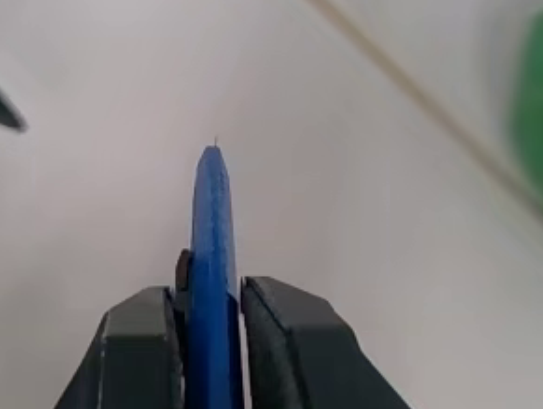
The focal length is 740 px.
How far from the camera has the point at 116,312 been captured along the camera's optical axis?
82 millimetres

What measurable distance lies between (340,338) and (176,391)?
0.019m

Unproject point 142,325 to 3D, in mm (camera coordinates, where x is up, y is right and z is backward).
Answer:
(-13, -14, -76)

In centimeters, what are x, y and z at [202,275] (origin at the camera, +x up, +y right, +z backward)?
(-0.8, -0.8, -8.5)

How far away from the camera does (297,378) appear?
7.0cm

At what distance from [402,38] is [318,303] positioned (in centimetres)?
31.4

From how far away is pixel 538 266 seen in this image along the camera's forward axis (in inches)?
12.12

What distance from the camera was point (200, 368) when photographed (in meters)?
0.074

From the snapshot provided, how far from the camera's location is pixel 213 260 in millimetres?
89

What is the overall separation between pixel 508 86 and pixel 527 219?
2.82 inches

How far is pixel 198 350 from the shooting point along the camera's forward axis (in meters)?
0.076

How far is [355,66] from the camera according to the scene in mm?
371

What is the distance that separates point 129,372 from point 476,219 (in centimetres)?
27.1

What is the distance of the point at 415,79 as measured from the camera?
1.196 ft

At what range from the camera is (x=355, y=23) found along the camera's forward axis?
387 millimetres

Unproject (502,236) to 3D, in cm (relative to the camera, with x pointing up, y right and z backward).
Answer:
(-1.3, 9.4, -31.6)

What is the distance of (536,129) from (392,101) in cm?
7.5
